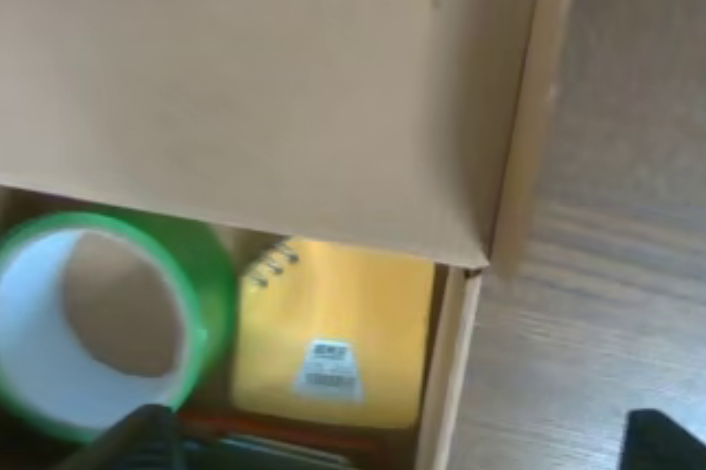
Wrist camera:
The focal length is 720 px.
To approach the green tape roll from its side facing away from the gripper, should you come in from the left or right, in the camera's view?
Answer:
Left
If the camera were level and pointing due south, would the green tape roll be toward the east or west?
Answer:
East
